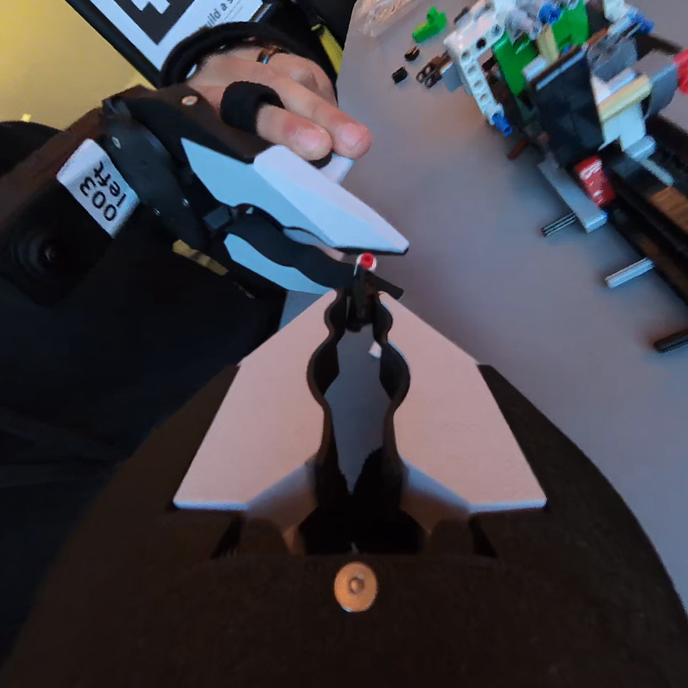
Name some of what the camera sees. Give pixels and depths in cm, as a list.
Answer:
- red-tipped pin [366, 260]: 13.5 cm
- large partly built Lego model [589, 84]: 11.6 cm

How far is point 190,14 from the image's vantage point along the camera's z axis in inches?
22.26

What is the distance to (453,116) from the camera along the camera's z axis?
0.865 feet

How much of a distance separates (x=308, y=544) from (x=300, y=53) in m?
0.26

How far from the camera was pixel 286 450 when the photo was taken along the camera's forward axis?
0.07 meters

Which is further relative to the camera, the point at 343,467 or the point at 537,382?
the point at 343,467

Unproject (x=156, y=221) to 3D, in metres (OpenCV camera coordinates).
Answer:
(-0.166, -0.109, 0.336)

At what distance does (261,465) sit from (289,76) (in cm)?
18.1

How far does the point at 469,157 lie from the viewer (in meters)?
0.23

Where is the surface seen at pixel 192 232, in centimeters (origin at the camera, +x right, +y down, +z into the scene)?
(-8.1, -6.0, 20.1)

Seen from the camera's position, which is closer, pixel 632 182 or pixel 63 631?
pixel 63 631

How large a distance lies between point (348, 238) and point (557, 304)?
9.5cm

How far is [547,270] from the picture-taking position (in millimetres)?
164

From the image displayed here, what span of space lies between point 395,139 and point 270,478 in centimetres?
31.3

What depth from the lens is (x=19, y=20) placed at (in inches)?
64.73

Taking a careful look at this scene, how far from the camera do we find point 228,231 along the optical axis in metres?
0.18

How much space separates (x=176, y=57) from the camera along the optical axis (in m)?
0.18

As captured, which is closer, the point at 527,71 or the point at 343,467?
the point at 527,71
